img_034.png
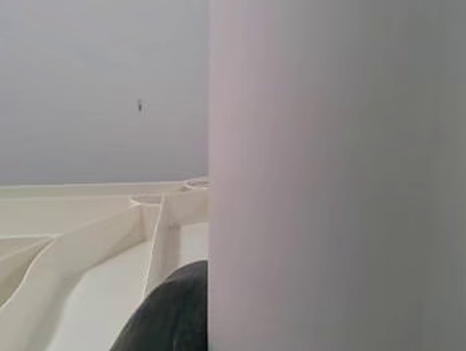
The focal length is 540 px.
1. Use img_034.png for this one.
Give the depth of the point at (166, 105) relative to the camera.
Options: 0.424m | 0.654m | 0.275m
0.654m
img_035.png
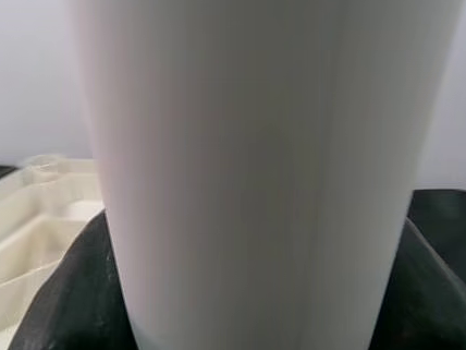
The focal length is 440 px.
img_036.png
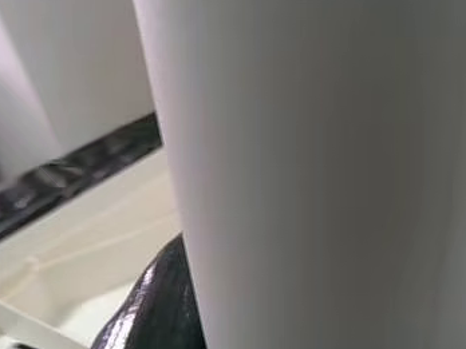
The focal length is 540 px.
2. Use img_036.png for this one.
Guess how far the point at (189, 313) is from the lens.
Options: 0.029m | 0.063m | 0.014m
0.063m
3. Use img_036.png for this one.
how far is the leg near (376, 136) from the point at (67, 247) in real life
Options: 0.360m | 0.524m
0.360m
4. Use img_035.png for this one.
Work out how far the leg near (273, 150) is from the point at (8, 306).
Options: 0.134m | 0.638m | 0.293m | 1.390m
0.293m
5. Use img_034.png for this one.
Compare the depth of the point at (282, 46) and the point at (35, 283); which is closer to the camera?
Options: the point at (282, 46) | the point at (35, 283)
the point at (282, 46)
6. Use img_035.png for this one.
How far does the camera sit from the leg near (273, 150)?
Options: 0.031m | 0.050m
0.050m
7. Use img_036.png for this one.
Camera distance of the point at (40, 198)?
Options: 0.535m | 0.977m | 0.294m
0.535m
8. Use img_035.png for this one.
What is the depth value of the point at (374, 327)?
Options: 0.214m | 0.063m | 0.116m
0.063m
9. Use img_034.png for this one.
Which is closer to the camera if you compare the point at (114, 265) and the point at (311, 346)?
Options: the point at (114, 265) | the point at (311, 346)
the point at (311, 346)
